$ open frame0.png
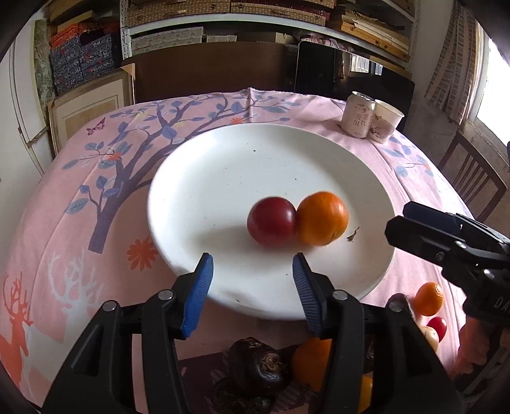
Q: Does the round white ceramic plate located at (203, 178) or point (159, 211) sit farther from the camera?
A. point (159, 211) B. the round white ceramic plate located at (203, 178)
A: B
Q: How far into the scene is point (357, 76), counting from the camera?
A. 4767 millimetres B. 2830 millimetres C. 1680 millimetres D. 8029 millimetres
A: C
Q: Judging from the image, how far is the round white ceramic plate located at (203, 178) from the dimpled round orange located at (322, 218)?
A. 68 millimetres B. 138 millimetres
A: B
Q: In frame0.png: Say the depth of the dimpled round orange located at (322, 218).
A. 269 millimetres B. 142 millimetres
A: B
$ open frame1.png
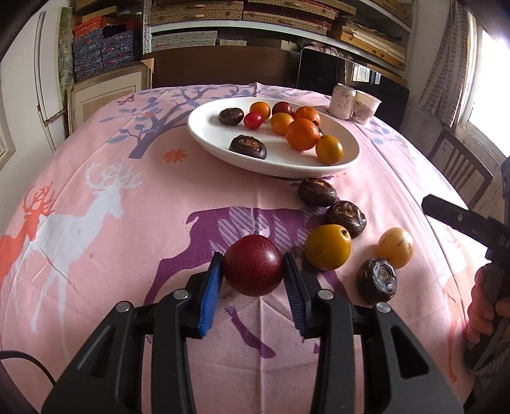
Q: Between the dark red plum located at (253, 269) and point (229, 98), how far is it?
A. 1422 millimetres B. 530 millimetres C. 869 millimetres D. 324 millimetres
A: D
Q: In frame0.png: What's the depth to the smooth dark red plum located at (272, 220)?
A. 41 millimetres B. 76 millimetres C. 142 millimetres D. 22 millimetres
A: C
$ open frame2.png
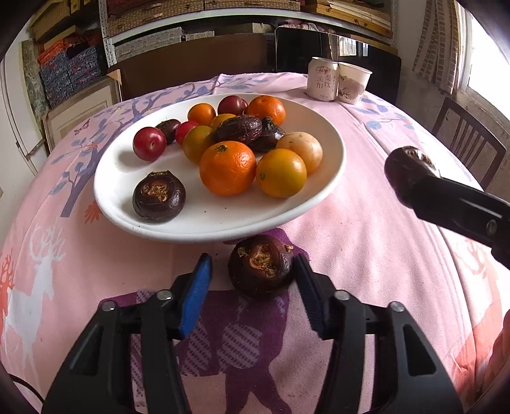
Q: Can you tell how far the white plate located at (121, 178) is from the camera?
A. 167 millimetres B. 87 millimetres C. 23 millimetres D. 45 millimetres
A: A
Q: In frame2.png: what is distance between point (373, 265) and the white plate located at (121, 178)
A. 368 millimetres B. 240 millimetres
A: B
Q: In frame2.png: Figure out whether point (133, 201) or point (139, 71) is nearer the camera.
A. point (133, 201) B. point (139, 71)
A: A
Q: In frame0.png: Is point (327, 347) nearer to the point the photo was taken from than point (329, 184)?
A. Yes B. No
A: A
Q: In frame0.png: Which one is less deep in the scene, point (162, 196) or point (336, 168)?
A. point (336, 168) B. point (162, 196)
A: B
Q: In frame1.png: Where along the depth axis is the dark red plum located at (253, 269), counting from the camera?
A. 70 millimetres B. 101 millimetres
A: B
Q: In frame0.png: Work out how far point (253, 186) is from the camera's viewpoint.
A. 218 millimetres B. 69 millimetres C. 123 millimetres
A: A
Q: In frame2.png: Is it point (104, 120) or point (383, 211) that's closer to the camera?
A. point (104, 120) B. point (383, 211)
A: B
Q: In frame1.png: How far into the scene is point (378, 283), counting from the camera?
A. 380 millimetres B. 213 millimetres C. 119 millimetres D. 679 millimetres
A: C
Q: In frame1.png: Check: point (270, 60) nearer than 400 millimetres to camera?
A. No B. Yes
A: A
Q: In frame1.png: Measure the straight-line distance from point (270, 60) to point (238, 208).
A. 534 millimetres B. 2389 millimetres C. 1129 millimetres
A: C
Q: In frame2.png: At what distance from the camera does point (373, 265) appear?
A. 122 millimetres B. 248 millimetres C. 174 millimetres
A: A
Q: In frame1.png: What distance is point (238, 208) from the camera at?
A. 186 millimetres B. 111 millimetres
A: A
